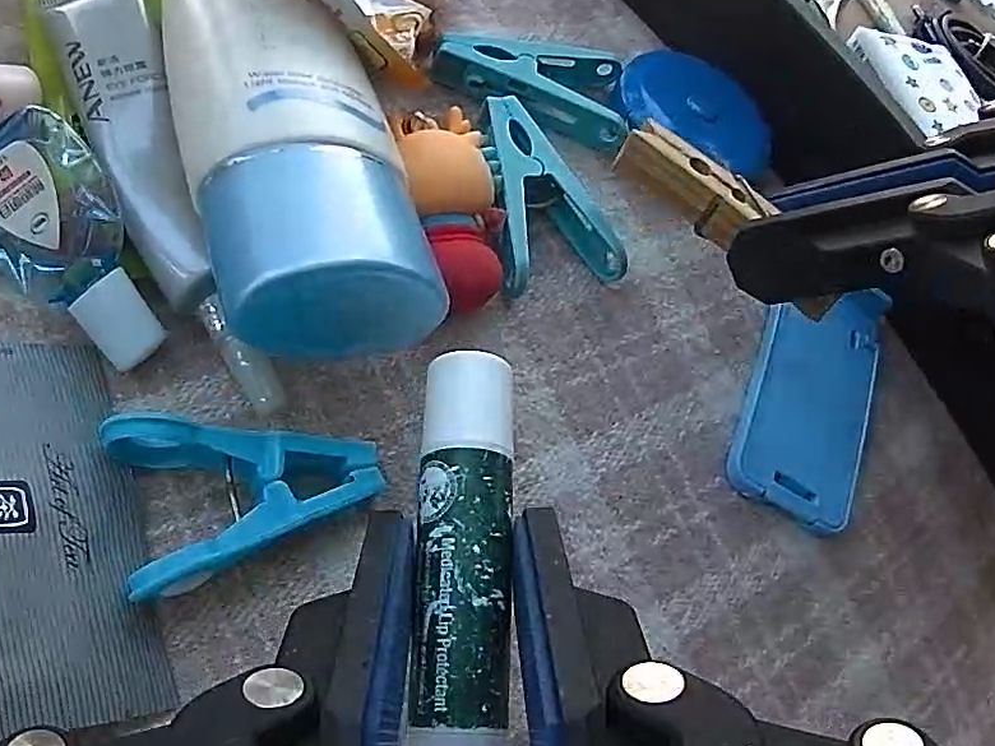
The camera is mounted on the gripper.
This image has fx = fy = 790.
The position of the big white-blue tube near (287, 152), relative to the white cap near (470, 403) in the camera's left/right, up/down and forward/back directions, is 3.1 cm left, 4.2 cm up and 0.3 cm forward.
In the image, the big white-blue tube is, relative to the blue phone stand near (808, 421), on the left.
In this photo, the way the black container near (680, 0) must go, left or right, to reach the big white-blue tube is left.
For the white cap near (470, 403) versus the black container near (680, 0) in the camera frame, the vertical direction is down.
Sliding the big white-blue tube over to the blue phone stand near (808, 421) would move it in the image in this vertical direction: down.
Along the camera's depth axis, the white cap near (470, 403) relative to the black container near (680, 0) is closer.
